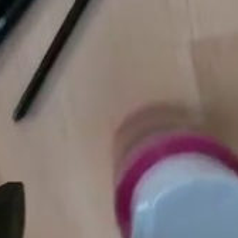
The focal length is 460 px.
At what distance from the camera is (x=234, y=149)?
18.2cm

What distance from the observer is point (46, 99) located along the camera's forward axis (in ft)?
0.588

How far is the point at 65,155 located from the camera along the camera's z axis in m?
0.182

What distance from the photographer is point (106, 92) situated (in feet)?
0.589

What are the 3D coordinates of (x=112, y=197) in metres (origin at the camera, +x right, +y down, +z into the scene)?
(-0.003, 0.032, 0.184)

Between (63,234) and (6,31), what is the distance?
0.272 ft

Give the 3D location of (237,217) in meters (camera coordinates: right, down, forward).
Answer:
(0.022, 0.018, 0.083)

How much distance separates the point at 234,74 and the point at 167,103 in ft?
0.093

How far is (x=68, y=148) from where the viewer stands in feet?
0.596

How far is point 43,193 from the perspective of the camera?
0.602ft

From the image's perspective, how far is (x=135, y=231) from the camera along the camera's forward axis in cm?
8.6

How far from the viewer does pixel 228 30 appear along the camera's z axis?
6.98 inches

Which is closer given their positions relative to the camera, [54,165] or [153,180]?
[153,180]

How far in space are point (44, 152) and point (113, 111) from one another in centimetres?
3.2

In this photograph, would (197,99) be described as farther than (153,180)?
Yes

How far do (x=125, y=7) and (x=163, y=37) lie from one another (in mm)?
18

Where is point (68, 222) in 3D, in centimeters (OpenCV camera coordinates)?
(-2.0, 4.2, 18.5)

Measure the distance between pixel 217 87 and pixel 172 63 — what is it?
0.020 metres

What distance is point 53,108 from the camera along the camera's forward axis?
0.180 m

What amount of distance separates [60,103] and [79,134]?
0.014m
